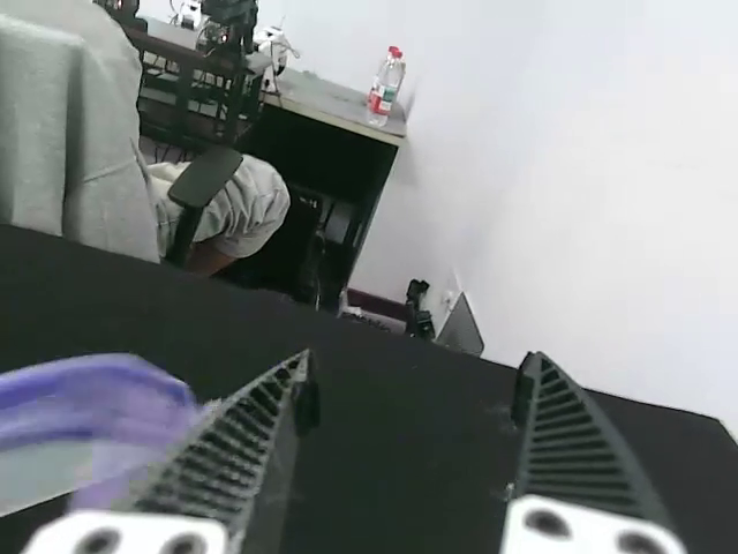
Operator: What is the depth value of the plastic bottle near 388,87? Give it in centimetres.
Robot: 155.8 cm.
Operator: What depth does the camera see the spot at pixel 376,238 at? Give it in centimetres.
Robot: 171.8 cm.
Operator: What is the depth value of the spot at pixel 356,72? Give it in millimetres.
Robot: 1682 mm.
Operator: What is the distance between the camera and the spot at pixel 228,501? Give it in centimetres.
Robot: 8.1 cm.
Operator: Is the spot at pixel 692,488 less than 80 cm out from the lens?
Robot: Yes.
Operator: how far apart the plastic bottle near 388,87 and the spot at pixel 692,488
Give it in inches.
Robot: 53.3 in.
